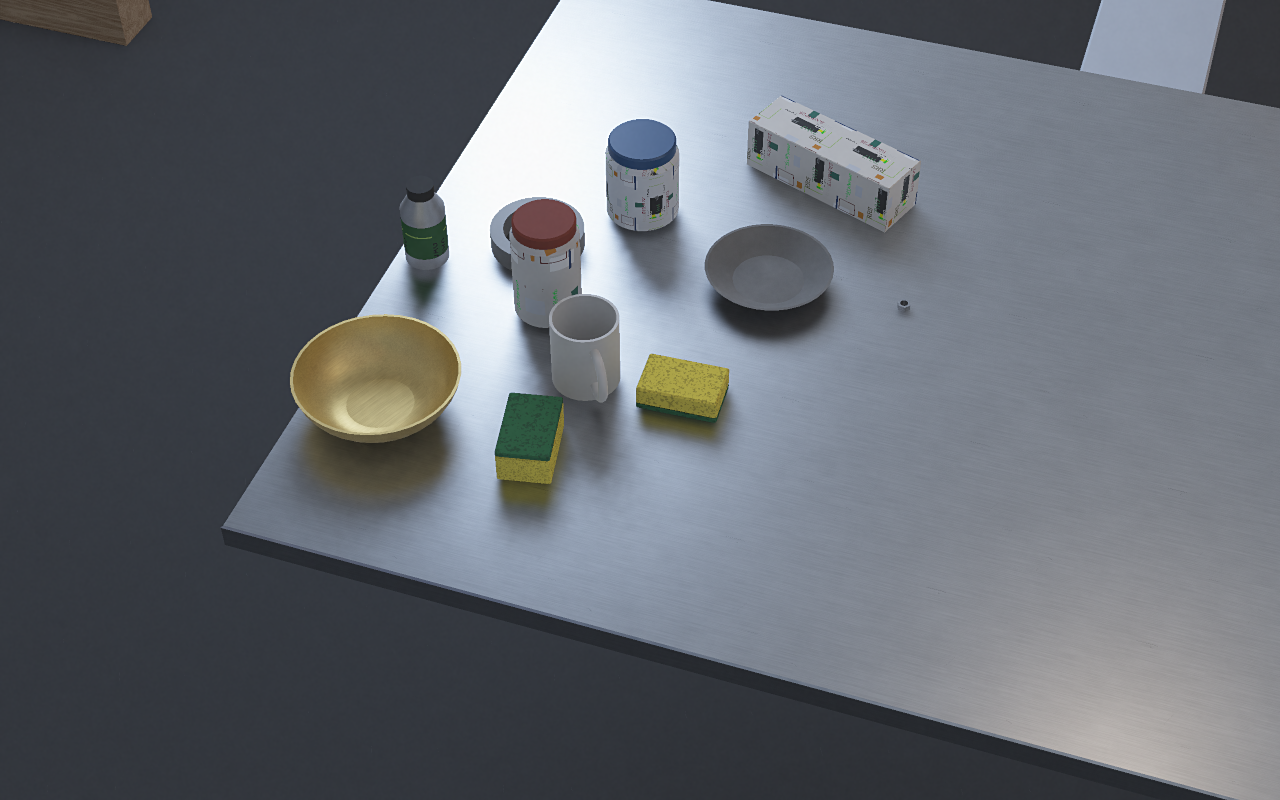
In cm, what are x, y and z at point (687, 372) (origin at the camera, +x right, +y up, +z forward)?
(4.9, 2.8, 199.9)

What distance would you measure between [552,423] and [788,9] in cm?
229.8

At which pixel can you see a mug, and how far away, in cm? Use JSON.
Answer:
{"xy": [585, 347], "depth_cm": 195.6}

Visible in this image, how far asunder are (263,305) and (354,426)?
58.88 inches

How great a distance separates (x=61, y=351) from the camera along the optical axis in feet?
10.955

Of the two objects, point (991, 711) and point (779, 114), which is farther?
point (779, 114)

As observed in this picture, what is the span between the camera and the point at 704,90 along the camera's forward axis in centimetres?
238.0

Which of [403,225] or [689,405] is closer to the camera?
[689,405]

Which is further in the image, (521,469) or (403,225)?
(403,225)

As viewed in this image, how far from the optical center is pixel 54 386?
3280 millimetres

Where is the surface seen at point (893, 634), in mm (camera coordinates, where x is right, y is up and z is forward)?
(235, -217, 1799)

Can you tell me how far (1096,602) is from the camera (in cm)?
182.4

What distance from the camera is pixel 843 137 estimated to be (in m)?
2.211

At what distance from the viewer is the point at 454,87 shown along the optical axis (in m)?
3.857

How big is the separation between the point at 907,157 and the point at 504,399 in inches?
21.50

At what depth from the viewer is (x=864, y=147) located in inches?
86.55

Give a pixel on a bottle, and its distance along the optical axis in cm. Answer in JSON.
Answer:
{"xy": [424, 225], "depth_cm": 210.8}

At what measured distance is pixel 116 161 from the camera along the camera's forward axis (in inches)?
145.68

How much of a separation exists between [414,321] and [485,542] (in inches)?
10.98
